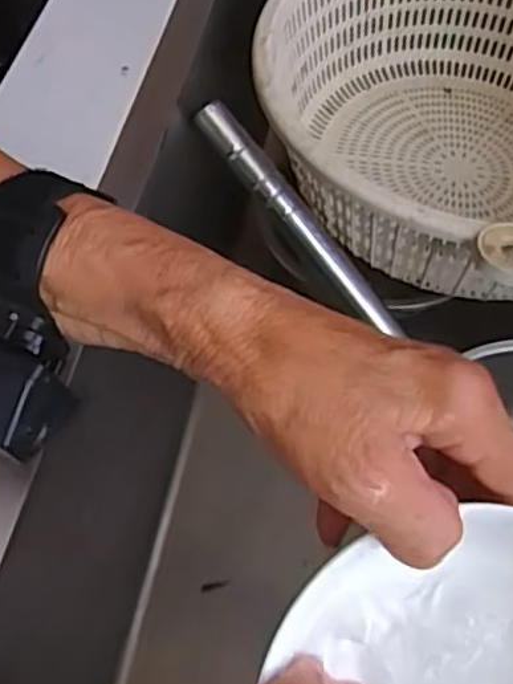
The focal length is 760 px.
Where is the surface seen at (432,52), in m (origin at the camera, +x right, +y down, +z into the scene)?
(0.153, -0.251, 0.628)

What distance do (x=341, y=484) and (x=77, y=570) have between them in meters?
0.351

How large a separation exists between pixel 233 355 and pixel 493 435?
8.5 centimetres

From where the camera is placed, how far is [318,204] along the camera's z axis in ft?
1.650

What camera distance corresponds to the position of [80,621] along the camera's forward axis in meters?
0.512

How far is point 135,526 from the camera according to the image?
0.534 meters

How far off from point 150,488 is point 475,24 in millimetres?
452

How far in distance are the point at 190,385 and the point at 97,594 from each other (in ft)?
0.482

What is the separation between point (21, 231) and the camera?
0.262 meters

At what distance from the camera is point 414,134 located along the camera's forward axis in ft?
1.936

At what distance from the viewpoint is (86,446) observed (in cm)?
55.5

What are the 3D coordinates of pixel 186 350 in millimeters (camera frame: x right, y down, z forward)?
(-22, 2, 248)

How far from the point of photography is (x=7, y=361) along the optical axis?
0.271 metres

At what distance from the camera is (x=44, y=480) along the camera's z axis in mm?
551

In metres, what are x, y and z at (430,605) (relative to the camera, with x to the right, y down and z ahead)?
(0.065, 0.096, 0.296)

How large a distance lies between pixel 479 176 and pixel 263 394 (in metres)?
0.405

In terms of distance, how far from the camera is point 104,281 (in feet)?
0.843
